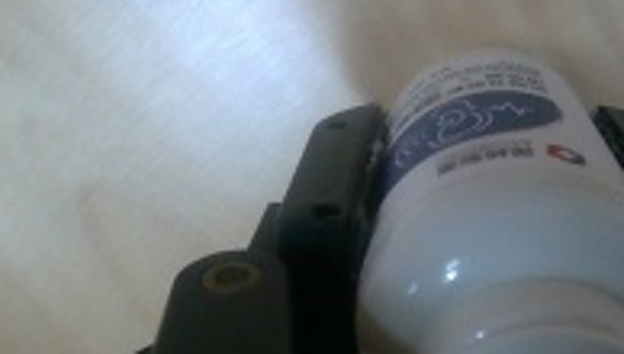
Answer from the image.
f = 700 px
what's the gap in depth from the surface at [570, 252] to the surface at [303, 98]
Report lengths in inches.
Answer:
Relative to the surface at [570, 252], the surface at [303, 98] is further back by 2.2 inches.
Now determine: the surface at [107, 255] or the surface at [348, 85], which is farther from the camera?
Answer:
From the camera's viewpoint, the farther of the surface at [107, 255] and the surface at [348, 85] is the surface at [107, 255].
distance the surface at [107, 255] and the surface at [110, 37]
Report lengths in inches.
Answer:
The actual distance between the surface at [107, 255] and the surface at [110, 37] is close to 1.7 inches.
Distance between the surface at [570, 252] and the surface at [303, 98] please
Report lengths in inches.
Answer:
The actual distance between the surface at [570, 252] and the surface at [303, 98] is close to 2.6 inches.
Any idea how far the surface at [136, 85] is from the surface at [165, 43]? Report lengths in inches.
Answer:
In the real scene, the surface at [136, 85] and the surface at [165, 43] are separated by 0.4 inches, point to point.
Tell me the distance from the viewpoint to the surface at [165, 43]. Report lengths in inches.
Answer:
The surface at [165, 43] has a depth from the camera of 4.8 inches.
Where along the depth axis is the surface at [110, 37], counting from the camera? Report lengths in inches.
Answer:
The z-distance from the camera to the surface at [110, 37] is 4.8 inches.
